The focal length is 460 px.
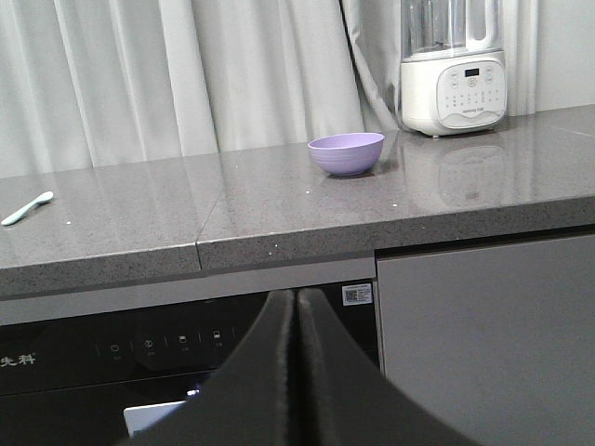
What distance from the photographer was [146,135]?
1.194 metres

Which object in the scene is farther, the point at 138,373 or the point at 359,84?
the point at 359,84

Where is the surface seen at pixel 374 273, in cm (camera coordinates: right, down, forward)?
(10.4, 9.1, 63.2)

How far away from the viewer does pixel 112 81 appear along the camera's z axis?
116.3 cm

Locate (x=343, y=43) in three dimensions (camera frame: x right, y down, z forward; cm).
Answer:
(11.1, -39.9, 113.4)

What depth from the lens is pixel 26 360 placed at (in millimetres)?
657

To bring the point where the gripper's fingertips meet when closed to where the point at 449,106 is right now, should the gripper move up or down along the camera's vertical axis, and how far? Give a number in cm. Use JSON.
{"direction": "up", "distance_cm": 24.0}

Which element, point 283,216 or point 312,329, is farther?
point 283,216

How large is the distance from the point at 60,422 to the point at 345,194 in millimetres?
542

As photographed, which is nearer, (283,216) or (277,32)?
(283,216)

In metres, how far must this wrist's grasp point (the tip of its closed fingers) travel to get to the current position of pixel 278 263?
0.498

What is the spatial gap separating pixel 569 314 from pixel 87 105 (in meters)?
1.108

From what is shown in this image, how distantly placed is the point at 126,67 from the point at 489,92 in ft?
2.732

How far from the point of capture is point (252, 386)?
0.074 metres

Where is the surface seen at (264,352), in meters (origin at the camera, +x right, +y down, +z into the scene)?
(-0.006, 0.027, 0.086)

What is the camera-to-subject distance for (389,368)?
2.227 ft

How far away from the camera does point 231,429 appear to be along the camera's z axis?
6.1cm

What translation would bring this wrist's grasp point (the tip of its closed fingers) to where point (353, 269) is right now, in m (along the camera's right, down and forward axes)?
(0.076, 0.055, 0.508)

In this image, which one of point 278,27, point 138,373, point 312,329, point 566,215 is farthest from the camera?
point 278,27

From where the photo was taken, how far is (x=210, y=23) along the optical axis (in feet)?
3.737

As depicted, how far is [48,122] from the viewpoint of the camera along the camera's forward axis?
1.181 m

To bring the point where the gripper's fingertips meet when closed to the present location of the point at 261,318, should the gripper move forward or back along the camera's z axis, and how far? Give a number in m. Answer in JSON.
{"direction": "back", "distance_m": 0.021}

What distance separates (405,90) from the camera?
107.8cm

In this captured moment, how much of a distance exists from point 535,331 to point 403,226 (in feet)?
0.863

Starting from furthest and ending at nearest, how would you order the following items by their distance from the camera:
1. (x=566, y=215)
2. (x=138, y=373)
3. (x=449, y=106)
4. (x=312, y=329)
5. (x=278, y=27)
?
1. (x=278, y=27)
2. (x=449, y=106)
3. (x=138, y=373)
4. (x=566, y=215)
5. (x=312, y=329)

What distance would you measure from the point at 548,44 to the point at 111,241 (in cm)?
110.1

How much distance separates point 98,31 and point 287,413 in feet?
4.078
